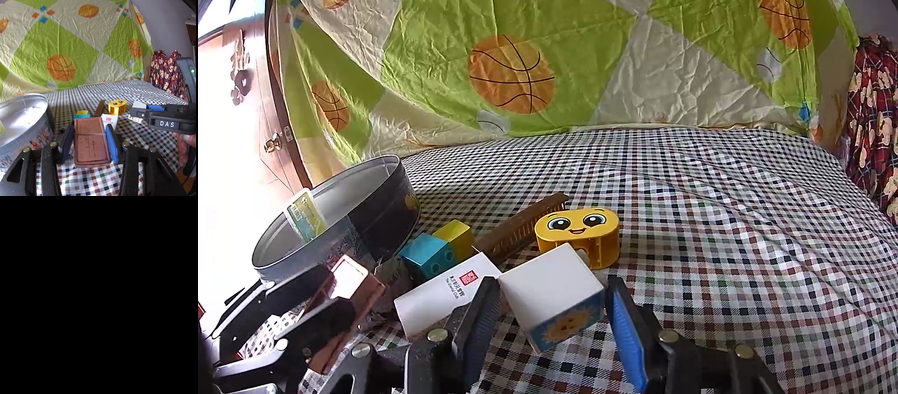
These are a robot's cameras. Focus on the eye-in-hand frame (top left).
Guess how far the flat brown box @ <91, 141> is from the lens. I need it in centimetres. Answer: That's 10 cm.
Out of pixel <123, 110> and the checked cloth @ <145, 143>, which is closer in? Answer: The checked cloth @ <145, 143>, by the look of it.
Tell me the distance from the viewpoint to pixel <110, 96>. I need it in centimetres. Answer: It's 40 cm away.
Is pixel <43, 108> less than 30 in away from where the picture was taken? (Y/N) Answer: Y
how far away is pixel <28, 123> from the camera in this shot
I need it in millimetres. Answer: 194 mm.
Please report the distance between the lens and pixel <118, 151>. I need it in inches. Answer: Estimated at 3 in.
